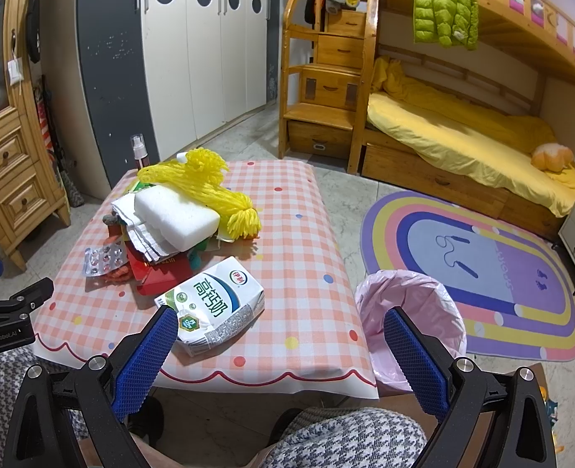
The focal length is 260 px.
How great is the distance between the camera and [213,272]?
28.0cm

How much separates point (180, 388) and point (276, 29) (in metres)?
2.93

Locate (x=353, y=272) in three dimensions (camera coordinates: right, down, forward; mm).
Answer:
(235, 138, 897)

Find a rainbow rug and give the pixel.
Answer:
(485, 267)

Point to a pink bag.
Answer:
(414,313)

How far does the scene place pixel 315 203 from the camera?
0.48 m

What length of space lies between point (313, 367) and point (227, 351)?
0.09 metres

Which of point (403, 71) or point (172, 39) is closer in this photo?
point (172, 39)

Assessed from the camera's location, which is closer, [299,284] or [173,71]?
[299,284]

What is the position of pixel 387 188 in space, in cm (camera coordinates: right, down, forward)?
(55.9, -25.2, 135.0)

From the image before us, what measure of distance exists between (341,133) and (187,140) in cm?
99.4

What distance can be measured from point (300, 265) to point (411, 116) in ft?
4.58

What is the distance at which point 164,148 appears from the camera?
1384 millimetres

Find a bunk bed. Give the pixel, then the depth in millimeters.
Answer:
[464, 129], 1422 millimeters

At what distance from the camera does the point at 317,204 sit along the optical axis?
0.48m

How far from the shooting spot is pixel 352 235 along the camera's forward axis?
104.8 centimetres

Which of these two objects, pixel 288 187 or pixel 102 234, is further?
pixel 288 187

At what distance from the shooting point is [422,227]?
1111 millimetres

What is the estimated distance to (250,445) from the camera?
46.4 centimetres

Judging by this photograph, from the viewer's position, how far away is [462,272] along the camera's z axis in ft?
2.96
